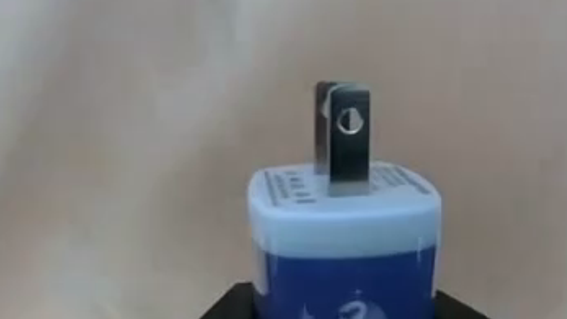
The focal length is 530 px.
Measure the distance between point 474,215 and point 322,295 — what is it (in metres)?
0.05

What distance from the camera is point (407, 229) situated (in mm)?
79

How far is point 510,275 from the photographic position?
114mm

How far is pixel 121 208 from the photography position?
0.12 metres

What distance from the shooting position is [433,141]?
0.365ft

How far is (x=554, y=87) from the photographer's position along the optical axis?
108 mm

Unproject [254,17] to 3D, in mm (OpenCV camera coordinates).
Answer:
(-6, -29, 110)

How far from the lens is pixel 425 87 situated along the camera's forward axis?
110 millimetres

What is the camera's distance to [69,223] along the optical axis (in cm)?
11.9

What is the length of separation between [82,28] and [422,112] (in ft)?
0.24

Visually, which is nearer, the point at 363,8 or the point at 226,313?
the point at 226,313

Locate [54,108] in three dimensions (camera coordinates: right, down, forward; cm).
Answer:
(-5.0, -1.1, 11.6)

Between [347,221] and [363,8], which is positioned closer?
[347,221]

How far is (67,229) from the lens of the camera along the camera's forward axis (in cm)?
11.9

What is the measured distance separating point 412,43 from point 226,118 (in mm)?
41

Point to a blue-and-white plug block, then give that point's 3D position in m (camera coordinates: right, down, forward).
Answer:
(345, 295), at (0.009, 0.021, 0.079)

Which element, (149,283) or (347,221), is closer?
(347,221)
